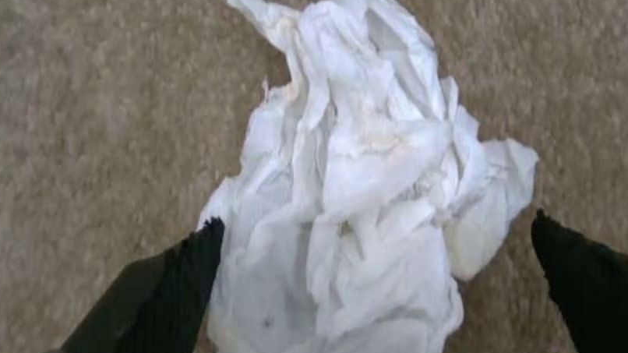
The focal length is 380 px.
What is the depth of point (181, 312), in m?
0.093
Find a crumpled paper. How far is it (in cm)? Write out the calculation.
Pixel: (350, 210)
Edges: (211, 195), (507, 232)
Size in pixels = √((507 - 211)² + (232 - 195)²) = 298 px
Actual size ≈ 9.3 cm
Depth = focal length · actual size / size in pixels = 380 · 9.3 / 298 = 11.9 cm
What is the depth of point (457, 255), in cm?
11.3
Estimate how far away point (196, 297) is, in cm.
10.1
